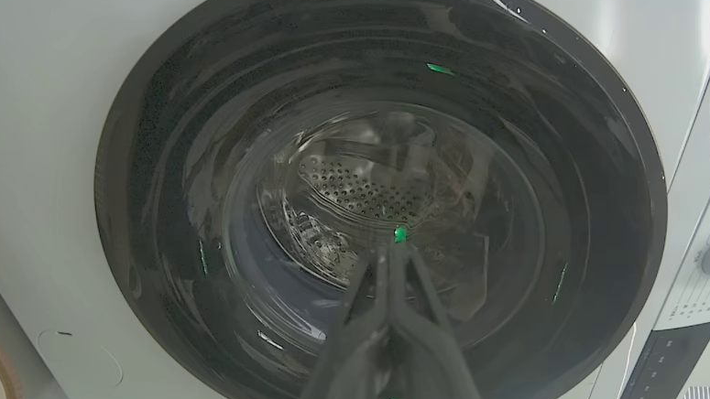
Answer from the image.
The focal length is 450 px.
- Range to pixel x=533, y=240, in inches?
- 15.7 in.
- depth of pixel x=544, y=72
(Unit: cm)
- 30.2 cm.
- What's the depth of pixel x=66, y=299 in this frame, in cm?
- 53.6 cm.
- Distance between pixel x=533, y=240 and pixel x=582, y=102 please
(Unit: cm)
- 13.9 cm.
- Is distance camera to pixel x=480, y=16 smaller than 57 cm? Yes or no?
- Yes.
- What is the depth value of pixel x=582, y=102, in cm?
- 30.8 cm.
